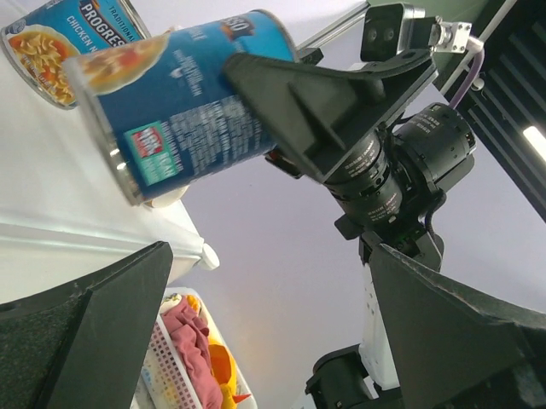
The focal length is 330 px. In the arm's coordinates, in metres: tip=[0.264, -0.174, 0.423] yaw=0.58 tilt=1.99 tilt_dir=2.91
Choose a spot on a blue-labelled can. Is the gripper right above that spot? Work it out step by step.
Blue-labelled can: at (169, 123)
Where the gripper would land: (88, 365)
Gap right in the picture: about -0.075 m (measured parallel to the ground, though from here the point appears right of the landing spot)
Gap up in the picture: about 0.013 m
Picture right, in the arm's axes = (cos(yaw), sin(yaw)) = (cos(0.58), sin(0.58)) = (0.836, 0.548)
Picture up, in the arm's axes = (-sin(yaw), cos(yaw)) = (-0.548, 0.836)
Move = gap right * picture right + gap up * picture up = -0.075 * (0.836, 0.548) + 0.013 * (-0.548, 0.836) = (-0.070, -0.030) m
Goal = tip + move = (0.264, -0.174) + (-0.070, -0.030) = (0.194, -0.204) m
Distance to move = sqrt((-0.070)^2 + (-0.030)^2) = 0.076 m
Lined up (within 0.02 m)? 0.076 >= 0.02, so no
